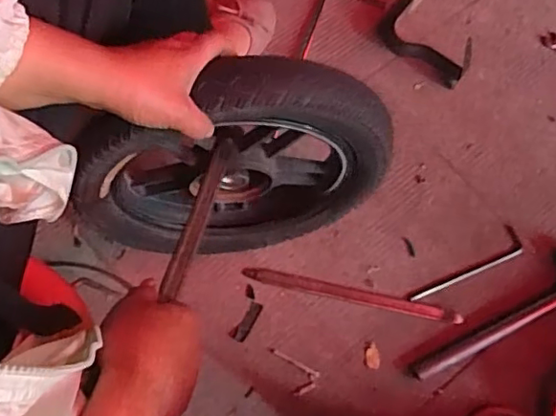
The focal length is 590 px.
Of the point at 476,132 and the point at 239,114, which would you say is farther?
the point at 476,132

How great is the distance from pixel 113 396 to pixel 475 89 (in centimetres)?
74.3

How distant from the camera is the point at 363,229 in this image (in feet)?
2.74

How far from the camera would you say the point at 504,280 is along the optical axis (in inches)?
32.20

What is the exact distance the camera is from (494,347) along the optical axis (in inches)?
31.12

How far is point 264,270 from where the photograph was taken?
2.668 feet

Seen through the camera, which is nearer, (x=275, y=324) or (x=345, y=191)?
(x=345, y=191)

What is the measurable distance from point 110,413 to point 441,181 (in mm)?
637

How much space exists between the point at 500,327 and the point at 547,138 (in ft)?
0.99

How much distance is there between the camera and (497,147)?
2.882ft

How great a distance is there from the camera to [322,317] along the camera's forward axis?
79.9 centimetres

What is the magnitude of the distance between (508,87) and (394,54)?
0.606 ft

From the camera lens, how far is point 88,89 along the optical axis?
1.371ft

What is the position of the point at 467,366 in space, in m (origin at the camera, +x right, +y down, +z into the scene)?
(0.251, 0.210, 0.785)

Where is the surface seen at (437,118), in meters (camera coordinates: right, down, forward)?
(0.243, -0.137, 0.886)

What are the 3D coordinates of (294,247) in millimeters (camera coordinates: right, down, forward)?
(23, 54, 826)

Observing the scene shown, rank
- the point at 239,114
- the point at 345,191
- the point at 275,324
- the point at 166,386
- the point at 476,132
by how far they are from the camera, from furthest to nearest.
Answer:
1. the point at 476,132
2. the point at 275,324
3. the point at 345,191
4. the point at 239,114
5. the point at 166,386

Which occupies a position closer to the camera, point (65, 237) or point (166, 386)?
point (166, 386)

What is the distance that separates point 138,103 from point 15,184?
0.10m

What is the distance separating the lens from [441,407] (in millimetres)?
771

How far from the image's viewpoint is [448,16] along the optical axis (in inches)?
36.45

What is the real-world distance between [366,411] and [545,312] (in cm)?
28.2

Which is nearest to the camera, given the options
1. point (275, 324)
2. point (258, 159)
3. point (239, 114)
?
point (239, 114)
